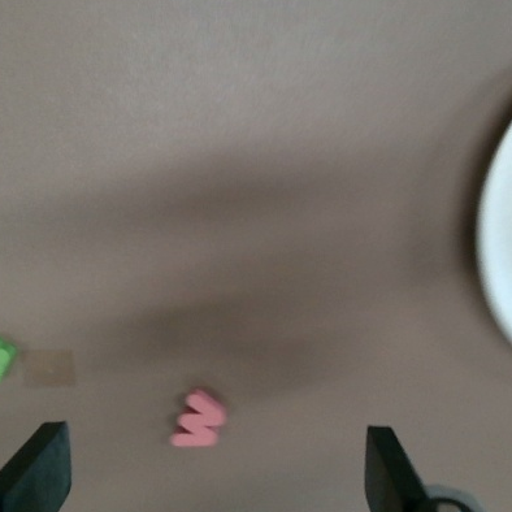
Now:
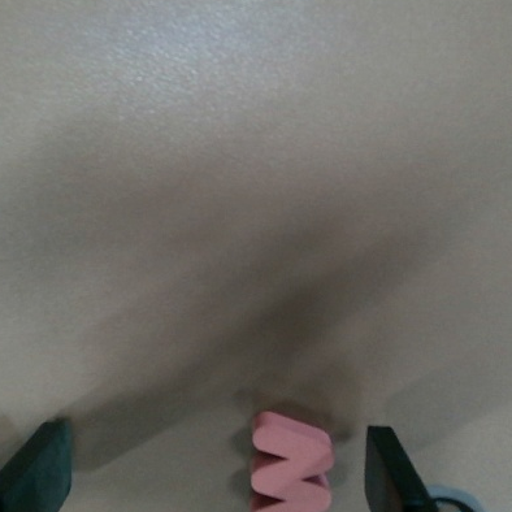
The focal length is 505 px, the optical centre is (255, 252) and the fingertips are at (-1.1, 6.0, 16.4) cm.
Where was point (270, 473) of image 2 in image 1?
[191, 419]
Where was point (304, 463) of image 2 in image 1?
[208, 418]
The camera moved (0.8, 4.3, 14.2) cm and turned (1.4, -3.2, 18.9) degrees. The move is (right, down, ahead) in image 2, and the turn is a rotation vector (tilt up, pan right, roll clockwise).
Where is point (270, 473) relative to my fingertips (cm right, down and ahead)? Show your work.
Match in image 1: (191, 419)
Lens distortion: small
Without the rotation = (191, 419) rotated by (-1.4, 3.2, -18.9) degrees = (278, 439)
Parallax in y = 439 - 473 = -34 px
Pixels from centre = 439 - 252 = 187 px
Depth = (focal length × move down - pixels from centre × move ahead) / parallax = (505 × 4.3 - 187 × 14.2) / (-34) = (2171.5 - 2655.4) / (-34) = -483.9 / (-34) = 14.2 cm
Right of the camera = (x - centre x) × depth / focal length = (270 - 255) × 14.2 / 505 = 0.4 cm
Down from the camera = (y - centre y) × depth / focal length = (473 - 252) × 14.2 / 505 = 6.2 cm
Offset = (right, down, depth) - fingertips = (0.4, 6.2, 14.2) - (-1.1, 6.0, 16.4) = (1.5, 0.2, -2.2) cm
Between the fingers? yes
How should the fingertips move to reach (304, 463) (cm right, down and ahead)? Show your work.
Match in image 1: (208, 418)
Lens distortion: small, but the shift is too small to rely on once the turn is undone
Depth ≈ 14.6 cm
Right of the camera = (x - centre x) × depth / focal length = (304 - 255) × 14.6 / 505 = 1.4 cm
Down from the camera = (y - centre y) × depth / focal length = (463 - 252) × 14.6 / 505 = 6.1 cm
Offset = (right, down, depth) - fingertips = (1.4, 6.1, 14.6) - (-1.1, 6.0, 16.4) = (2.5, 0.1, -1.8) cm
Between the fingers? maybe
